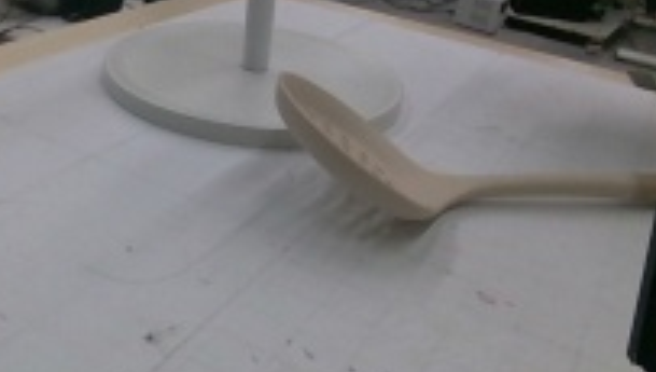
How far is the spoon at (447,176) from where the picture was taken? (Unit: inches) 15.5 in
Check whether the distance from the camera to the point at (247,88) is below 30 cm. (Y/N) N
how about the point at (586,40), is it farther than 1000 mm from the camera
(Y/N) Y
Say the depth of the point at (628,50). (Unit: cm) 302.5 cm
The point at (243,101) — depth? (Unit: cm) 43.7 cm
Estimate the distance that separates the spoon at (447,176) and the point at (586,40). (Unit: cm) 289.3 cm
